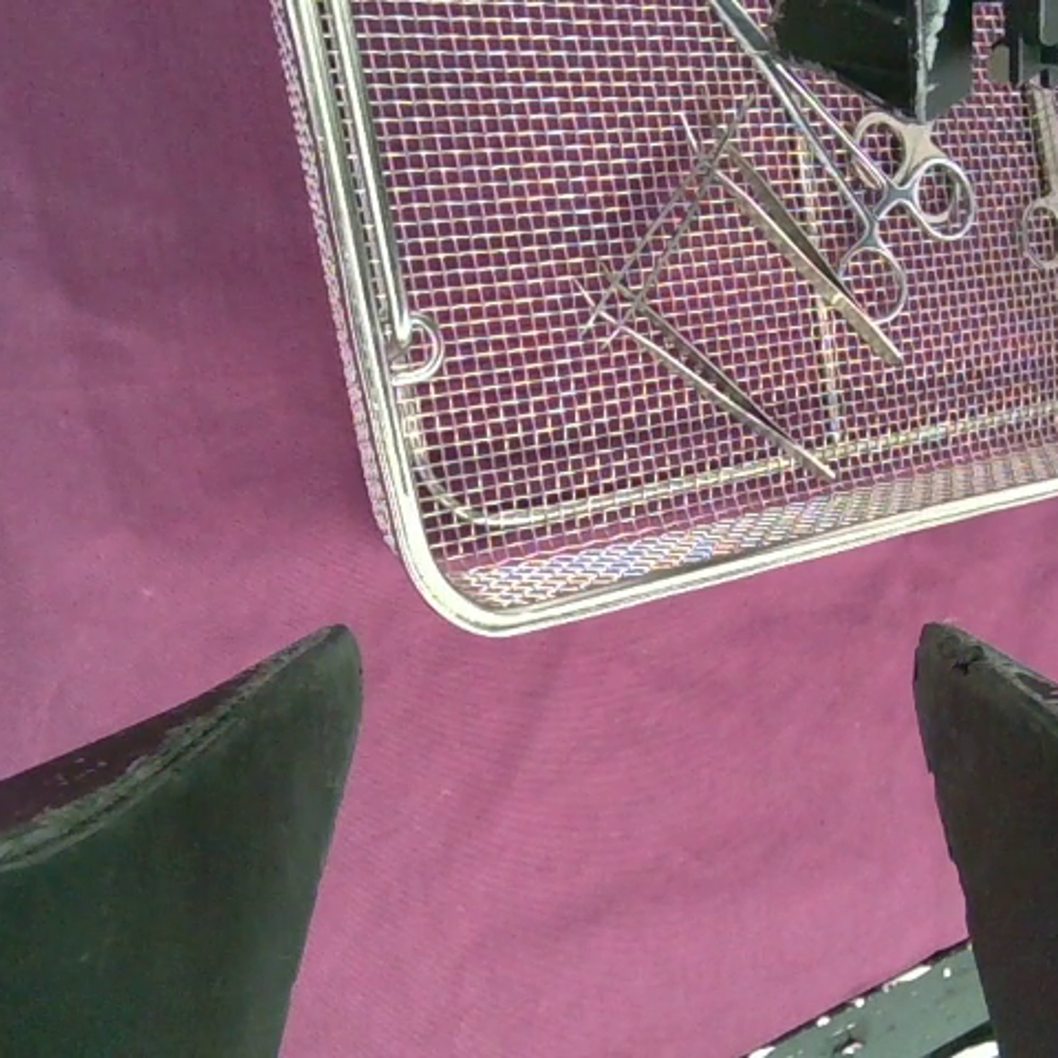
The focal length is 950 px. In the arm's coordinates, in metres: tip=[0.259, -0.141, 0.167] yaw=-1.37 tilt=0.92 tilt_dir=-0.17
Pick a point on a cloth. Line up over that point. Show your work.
Cloth: at (40, 523)
Spot straight below the gripper: (475, 591)
Offset right in the picture ≈ -0.100 m
Offset up in the picture ≈ 0.016 m
Picture right, in the arm's axes = (cos(yaw), sin(yaw)) = (cos(-1.37), sin(-1.37)) = (0.199, -0.980)
Picture up, in the arm's axes = (-sin(yaw), cos(yaw)) = (0.980, 0.199)
Move = offset right × picture right + offset up × picture up = -0.100 × (0.199, -0.980) + 0.016 × (0.980, 0.199) = (-0.004, 0.101) m
New position = tip + move = (0.259, -0.141) + (-0.004, 0.101) = (0.255, -0.040) m
Distance to move = √((-0.004)² + 0.101²) = 0.101 m
Lined up before the move (within 0.02 m)? 0.101 ≥ 0.02, so no
